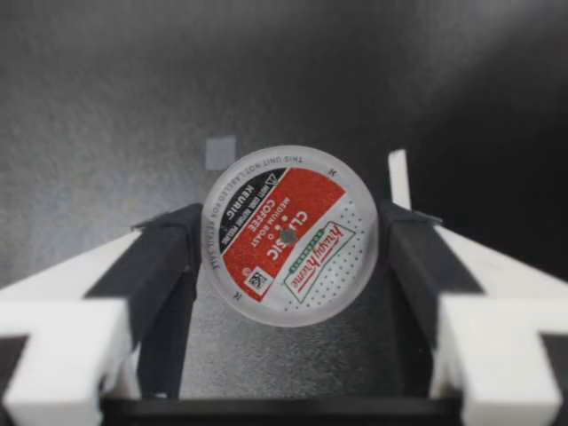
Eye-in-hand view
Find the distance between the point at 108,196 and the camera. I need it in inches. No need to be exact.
14 in
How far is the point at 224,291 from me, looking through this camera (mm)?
122 mm
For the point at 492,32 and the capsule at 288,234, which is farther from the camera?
The point at 492,32
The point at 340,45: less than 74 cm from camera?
Yes
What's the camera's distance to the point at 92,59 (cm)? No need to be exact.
39 cm
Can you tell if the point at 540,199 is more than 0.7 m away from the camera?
No
